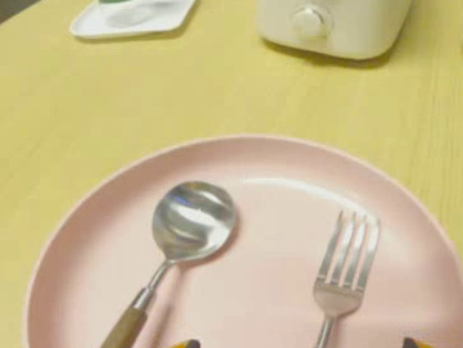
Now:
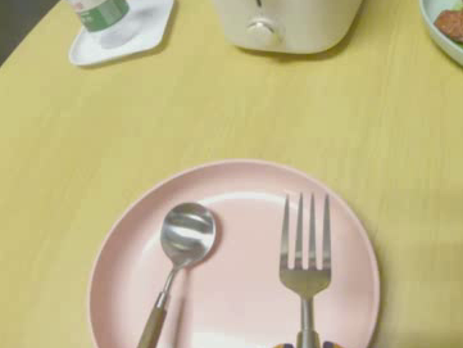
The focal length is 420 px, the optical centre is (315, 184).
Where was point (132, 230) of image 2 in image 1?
[116, 202]
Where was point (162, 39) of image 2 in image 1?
[179, 26]
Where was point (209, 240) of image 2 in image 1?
[223, 231]
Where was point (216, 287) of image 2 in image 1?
[217, 294]
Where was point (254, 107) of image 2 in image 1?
[283, 100]
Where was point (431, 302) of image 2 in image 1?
out of view
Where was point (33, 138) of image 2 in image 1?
[8, 99]
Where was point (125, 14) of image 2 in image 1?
out of view
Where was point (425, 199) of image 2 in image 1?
out of view
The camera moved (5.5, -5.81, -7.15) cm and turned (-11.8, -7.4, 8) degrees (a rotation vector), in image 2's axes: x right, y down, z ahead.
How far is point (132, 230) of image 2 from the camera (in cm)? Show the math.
Match in image 1: (116, 202)
Lens distortion: too large to triangulate
Depth ~ 29.4 cm
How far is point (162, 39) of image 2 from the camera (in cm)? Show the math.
Match in image 1: (179, 26)
Lens distortion: too large to triangulate
Depth ~ 44.2 cm
